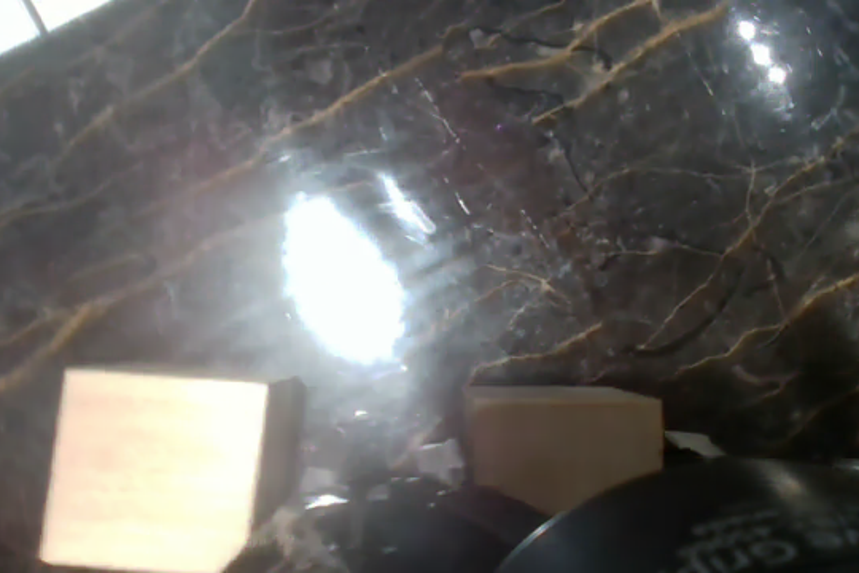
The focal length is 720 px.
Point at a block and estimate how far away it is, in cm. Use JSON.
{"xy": [177, 444], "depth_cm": 18.0}
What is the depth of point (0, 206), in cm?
23.1
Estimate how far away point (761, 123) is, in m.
0.24
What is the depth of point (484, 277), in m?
0.23
